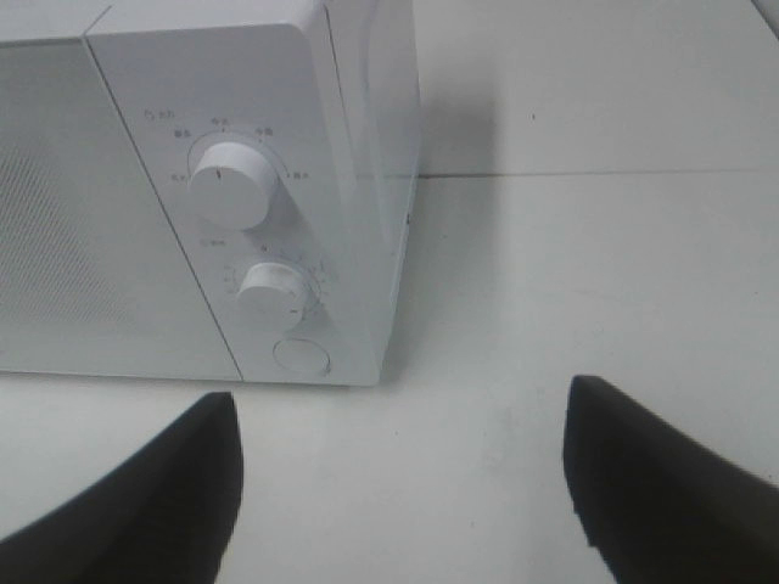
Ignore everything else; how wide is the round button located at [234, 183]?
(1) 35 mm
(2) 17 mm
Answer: 1
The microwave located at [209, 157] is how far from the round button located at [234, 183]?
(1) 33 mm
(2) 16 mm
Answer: 2
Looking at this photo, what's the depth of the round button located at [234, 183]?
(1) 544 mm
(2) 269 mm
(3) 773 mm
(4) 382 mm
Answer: 2
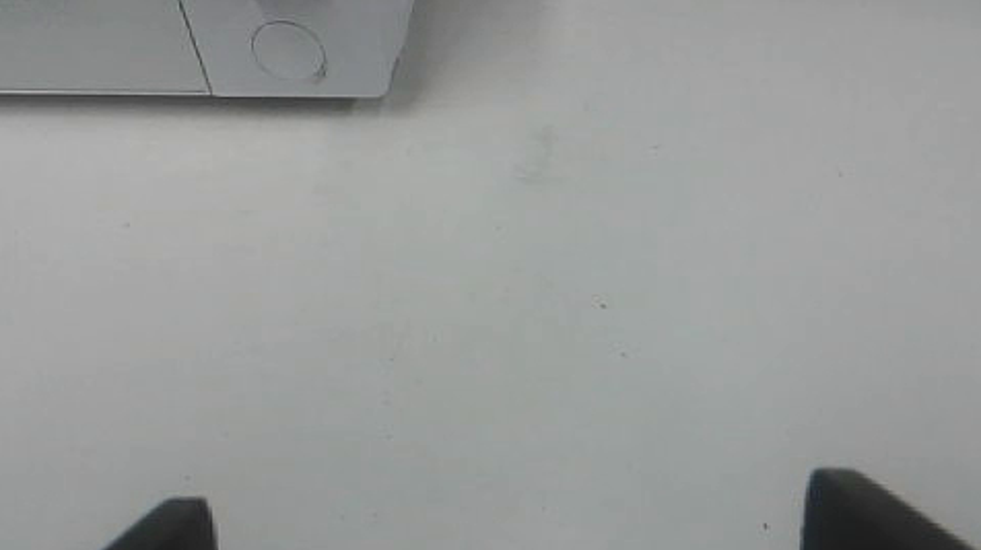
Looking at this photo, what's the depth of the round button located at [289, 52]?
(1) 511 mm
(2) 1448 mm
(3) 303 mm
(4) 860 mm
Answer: 1
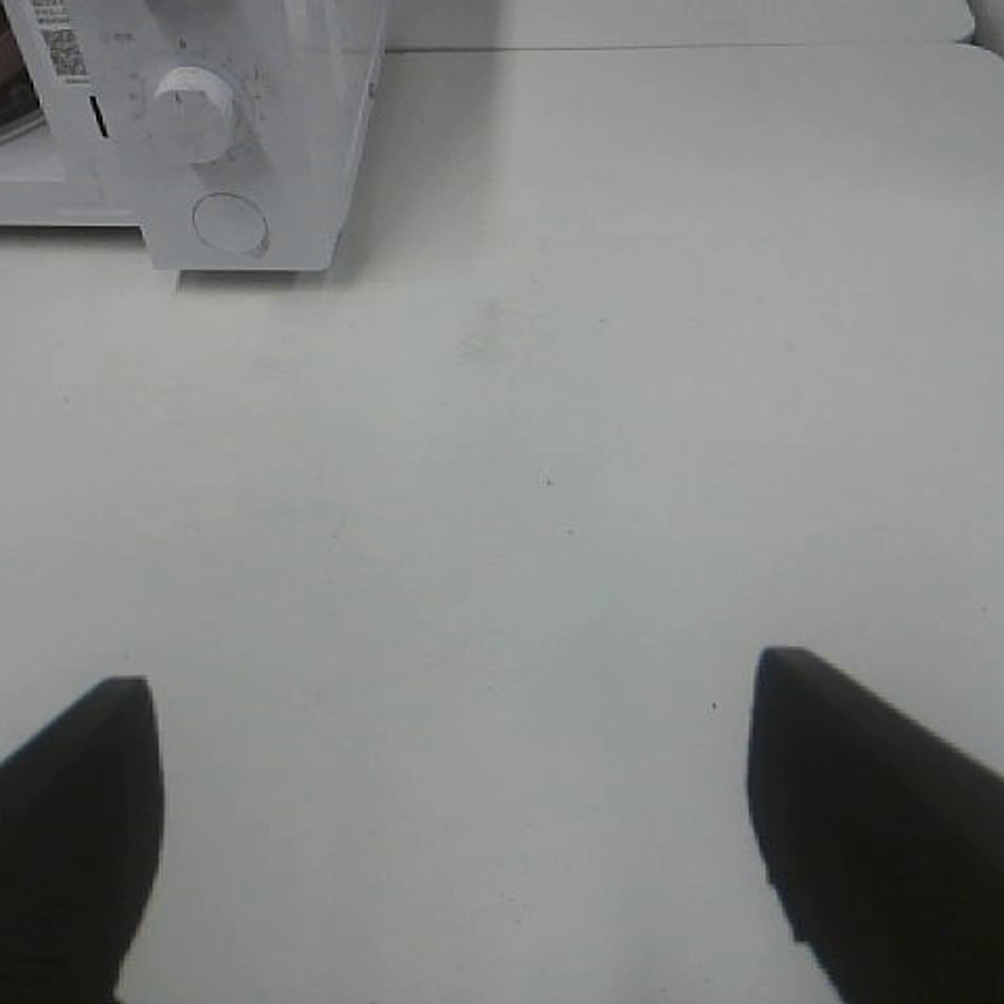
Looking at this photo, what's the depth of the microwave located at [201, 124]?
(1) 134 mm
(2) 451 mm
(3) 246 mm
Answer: 2
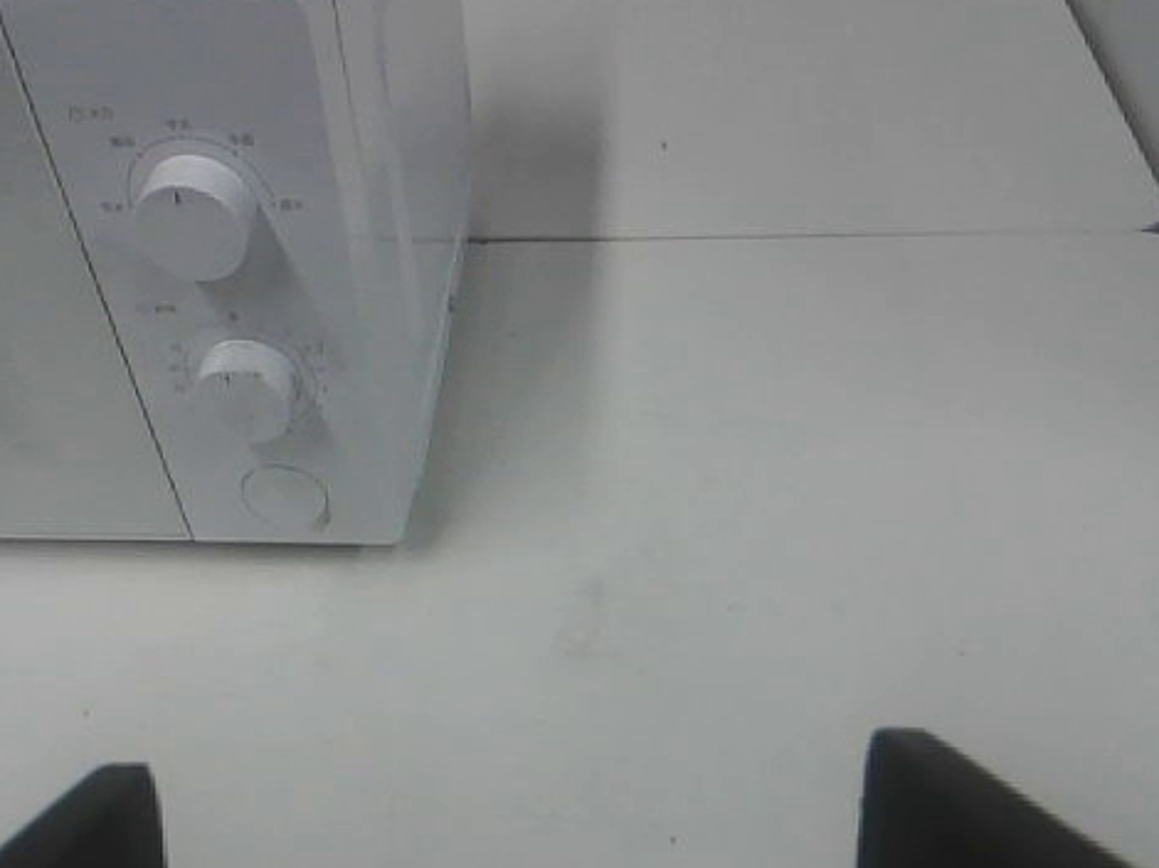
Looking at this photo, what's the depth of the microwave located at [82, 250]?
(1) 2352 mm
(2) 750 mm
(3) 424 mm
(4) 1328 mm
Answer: 3
